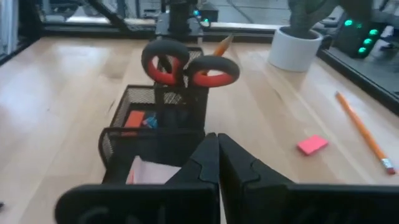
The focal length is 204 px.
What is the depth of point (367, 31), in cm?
263.3
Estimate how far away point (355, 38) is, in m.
2.744
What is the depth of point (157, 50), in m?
0.135
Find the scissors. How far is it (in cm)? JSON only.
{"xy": [188, 67], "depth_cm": 15.0}
